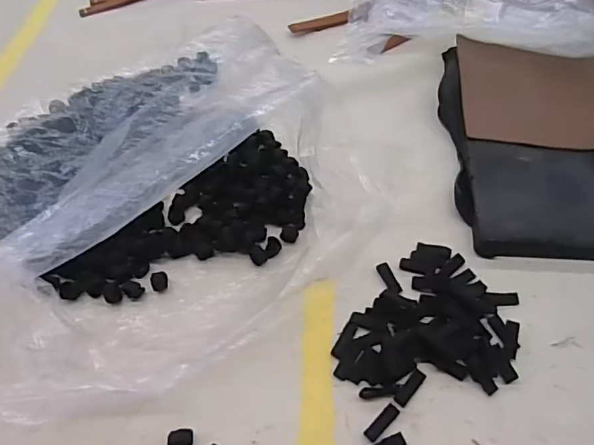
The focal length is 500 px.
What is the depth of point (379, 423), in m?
0.340
